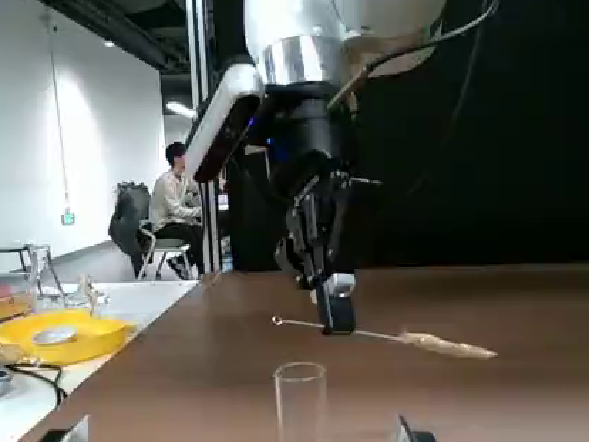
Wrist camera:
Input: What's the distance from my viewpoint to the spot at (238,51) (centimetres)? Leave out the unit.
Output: 135.7
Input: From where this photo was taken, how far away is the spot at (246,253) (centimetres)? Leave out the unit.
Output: 142.7
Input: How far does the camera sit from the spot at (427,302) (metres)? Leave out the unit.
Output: 1.015
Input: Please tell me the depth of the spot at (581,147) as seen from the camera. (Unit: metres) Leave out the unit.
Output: 1.306
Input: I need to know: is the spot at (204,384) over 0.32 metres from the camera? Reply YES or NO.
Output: YES
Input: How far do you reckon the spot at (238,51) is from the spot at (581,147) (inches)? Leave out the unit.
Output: 32.8
